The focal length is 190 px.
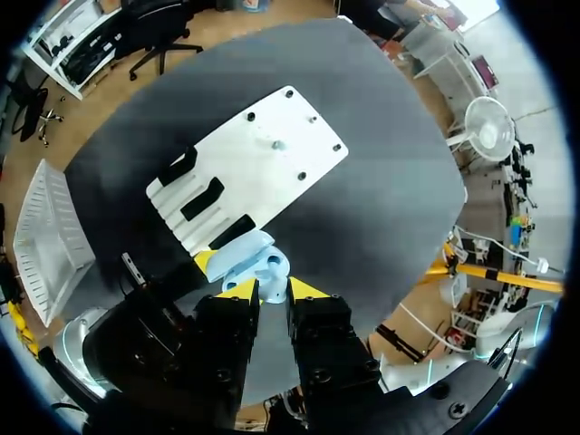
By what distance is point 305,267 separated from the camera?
0.945 feet

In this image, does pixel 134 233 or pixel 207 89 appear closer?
pixel 134 233

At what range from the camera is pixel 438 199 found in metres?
0.356

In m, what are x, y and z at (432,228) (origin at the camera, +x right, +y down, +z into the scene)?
(0.366, 0.042, 0.349)

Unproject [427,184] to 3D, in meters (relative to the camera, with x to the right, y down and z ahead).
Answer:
(0.345, -0.063, 0.347)

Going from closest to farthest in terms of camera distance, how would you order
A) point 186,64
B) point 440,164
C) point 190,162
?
1. point 190,162
2. point 186,64
3. point 440,164

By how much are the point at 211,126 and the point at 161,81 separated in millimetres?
166

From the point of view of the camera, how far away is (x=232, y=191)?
0.870 feet

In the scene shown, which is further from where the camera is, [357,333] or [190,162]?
[357,333]

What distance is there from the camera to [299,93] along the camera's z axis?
28.9 cm

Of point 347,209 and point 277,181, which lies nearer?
point 277,181

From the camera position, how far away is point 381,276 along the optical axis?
0.316 meters

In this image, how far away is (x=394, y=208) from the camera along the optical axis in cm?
32.3

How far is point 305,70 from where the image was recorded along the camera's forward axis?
0.299m

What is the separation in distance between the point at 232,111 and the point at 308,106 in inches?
5.03

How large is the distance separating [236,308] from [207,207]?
0.626ft

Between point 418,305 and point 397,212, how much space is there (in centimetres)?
177.0

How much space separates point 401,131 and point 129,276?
510 millimetres

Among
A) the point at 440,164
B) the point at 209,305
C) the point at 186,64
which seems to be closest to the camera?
the point at 209,305

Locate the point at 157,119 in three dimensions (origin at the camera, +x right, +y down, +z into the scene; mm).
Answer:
(-208, -157, 251)

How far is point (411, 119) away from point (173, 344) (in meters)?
0.584

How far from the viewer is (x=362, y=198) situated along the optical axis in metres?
0.309

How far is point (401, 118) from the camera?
33.9 centimetres
